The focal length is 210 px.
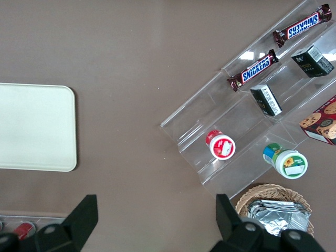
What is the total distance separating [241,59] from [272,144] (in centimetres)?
26.1

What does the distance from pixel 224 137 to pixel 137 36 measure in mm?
372

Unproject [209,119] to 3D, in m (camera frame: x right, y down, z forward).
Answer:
(0.110, -0.013, 0.598)

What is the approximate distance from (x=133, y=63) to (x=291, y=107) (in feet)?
1.490

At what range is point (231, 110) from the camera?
1.951ft

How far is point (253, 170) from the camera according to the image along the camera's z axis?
0.540m

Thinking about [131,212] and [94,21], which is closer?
[94,21]

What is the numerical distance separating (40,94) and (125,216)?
0.451 meters

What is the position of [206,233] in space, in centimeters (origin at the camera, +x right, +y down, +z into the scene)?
(11.3, 34.8, 66.9)

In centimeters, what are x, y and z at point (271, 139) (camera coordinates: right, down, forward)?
(25.5, 3.8, 53.2)

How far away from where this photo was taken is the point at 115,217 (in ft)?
2.199

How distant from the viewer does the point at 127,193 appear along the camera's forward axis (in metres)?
0.655

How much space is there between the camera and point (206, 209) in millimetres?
653

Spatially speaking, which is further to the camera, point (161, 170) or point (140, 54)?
point (161, 170)

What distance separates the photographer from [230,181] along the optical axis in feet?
1.796

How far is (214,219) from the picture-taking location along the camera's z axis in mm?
655

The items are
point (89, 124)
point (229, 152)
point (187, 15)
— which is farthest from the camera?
point (89, 124)

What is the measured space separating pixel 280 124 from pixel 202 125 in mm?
202

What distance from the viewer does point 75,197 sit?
26.28 inches

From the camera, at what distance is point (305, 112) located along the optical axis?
0.554m

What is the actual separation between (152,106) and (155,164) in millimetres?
175

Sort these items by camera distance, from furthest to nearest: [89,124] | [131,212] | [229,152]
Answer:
[131,212] > [89,124] > [229,152]

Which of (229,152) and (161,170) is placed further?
(161,170)
